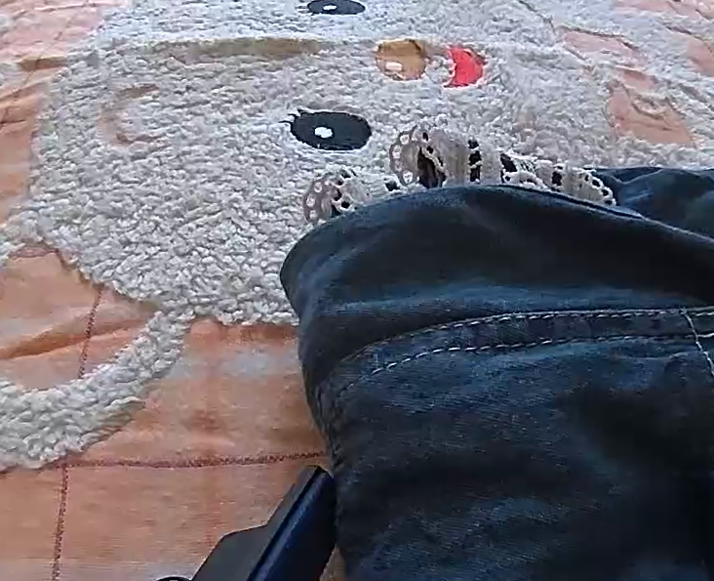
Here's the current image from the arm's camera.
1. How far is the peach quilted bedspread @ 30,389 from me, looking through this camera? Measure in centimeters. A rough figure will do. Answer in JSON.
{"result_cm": 15}
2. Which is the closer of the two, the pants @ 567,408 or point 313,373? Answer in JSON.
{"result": "pants @ 567,408"}
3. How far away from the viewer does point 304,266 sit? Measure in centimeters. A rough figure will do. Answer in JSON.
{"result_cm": 14}
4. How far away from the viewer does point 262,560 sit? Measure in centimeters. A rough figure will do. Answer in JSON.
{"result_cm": 9}
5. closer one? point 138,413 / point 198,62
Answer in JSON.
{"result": "point 138,413"}
